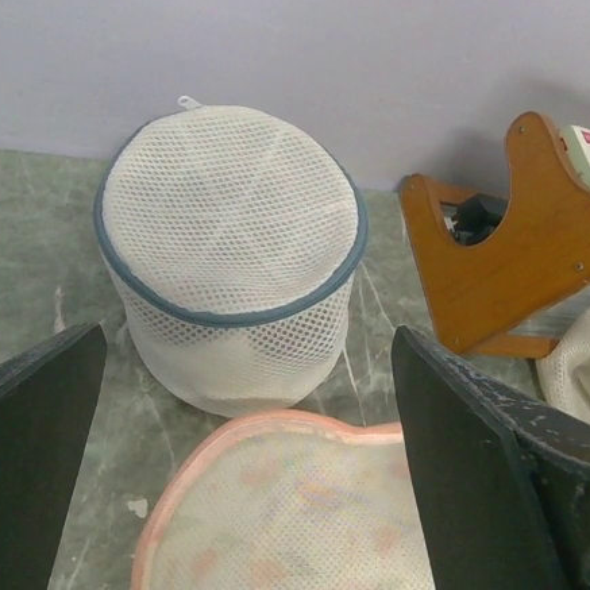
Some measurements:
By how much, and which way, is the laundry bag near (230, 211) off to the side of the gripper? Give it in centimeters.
left: 2.0
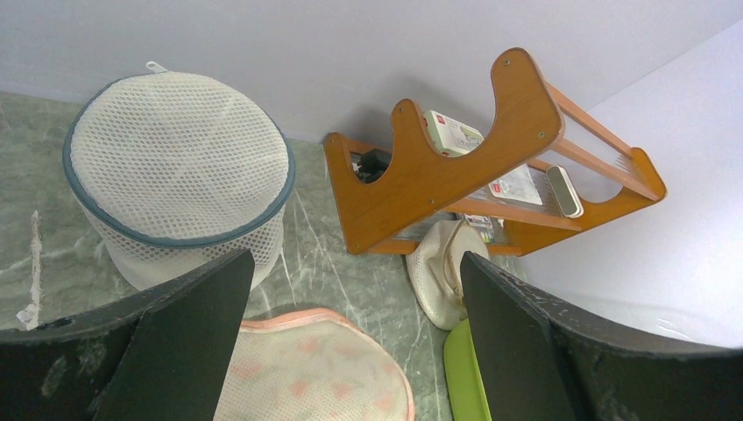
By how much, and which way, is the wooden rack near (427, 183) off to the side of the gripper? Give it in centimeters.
right: 6.8
